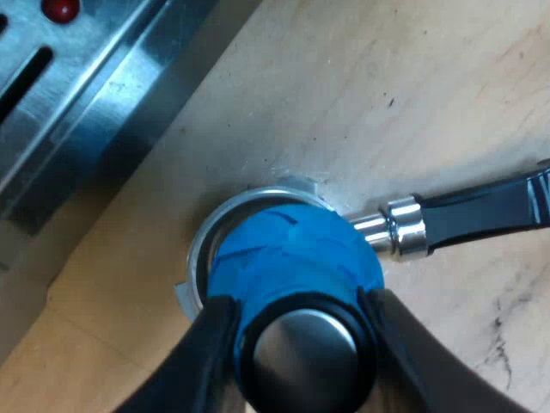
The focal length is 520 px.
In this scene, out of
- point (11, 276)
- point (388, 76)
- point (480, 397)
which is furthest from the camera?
point (388, 76)

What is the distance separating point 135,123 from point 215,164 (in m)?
0.053

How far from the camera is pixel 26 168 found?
150 mm

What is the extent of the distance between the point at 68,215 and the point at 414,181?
5.42 inches

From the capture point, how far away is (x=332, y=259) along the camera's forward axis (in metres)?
0.124

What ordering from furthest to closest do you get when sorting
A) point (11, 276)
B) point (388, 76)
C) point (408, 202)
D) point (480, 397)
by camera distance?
point (388, 76), point (408, 202), point (11, 276), point (480, 397)

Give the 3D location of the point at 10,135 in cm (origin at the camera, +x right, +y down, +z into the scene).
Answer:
(-7.7, -2.4, 14.9)

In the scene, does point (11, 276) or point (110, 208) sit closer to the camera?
point (11, 276)

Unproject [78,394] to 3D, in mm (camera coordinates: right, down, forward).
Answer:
(-79, 68, 204)

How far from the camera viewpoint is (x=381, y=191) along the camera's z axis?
221mm

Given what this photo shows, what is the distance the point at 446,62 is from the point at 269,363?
182 millimetres

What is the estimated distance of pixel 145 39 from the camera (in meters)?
0.156

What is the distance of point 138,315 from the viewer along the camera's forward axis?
20.7 centimetres

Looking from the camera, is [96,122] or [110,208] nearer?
[96,122]

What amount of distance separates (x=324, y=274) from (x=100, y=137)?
87 millimetres

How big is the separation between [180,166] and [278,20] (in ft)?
0.239

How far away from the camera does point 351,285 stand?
11.3 cm

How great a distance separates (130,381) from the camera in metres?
0.207

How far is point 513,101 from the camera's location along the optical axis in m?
0.229

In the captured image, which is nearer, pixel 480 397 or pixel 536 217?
pixel 480 397

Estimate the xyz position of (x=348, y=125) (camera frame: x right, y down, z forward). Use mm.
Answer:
(28, -40, 220)

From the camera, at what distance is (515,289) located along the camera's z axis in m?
0.229

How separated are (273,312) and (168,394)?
2.2 centimetres
